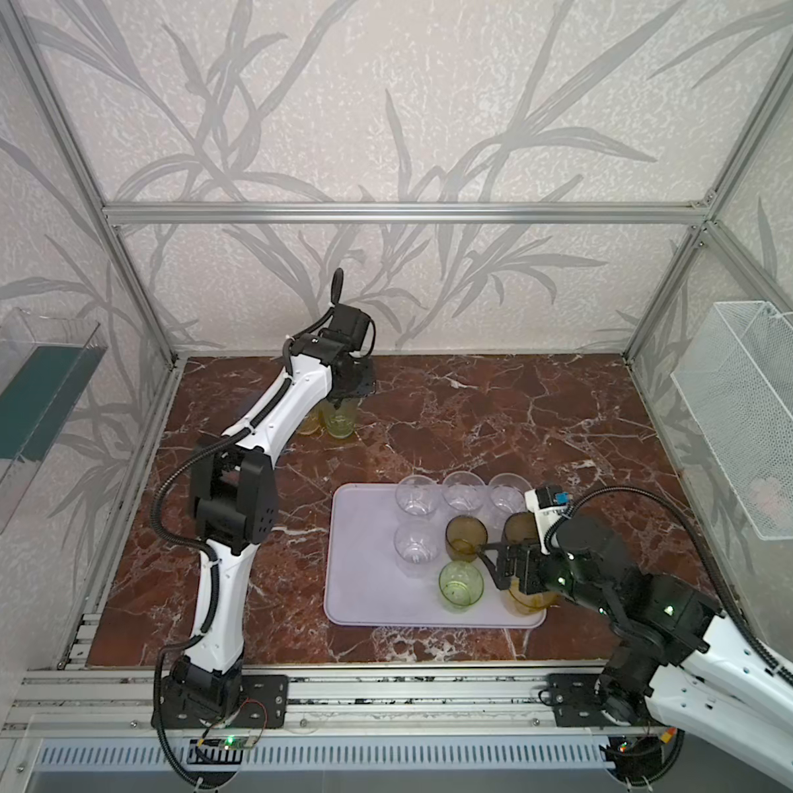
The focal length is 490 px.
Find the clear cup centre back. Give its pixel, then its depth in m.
(464, 492), 0.937 m
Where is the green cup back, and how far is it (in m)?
(461, 582), 0.862 m
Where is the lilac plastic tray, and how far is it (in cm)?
(383, 563), 89.3 cm
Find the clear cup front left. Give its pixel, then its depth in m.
(416, 494), 0.927 m
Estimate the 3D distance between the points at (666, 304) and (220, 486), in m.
1.059
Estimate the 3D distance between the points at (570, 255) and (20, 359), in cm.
107.1
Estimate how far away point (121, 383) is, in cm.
108.2
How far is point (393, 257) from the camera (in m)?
1.074
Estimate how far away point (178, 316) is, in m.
1.195
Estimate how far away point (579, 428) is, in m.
1.101
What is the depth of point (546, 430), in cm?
109.2
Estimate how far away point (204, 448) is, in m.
0.561
